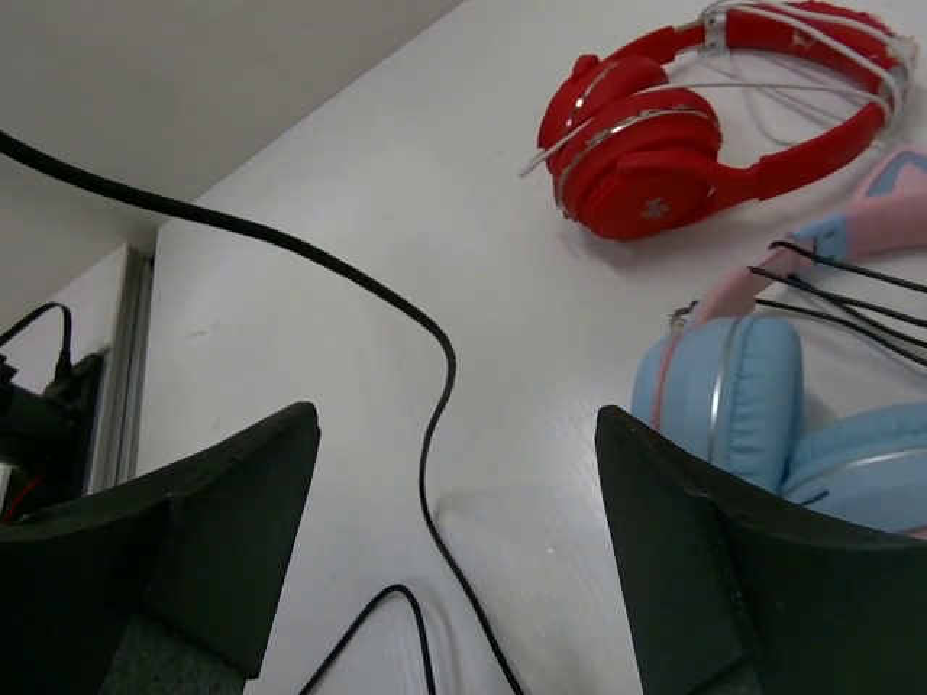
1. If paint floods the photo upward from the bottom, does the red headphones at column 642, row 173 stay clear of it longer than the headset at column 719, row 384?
Yes.
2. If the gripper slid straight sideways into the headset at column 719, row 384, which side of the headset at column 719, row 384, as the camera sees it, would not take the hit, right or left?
Right.
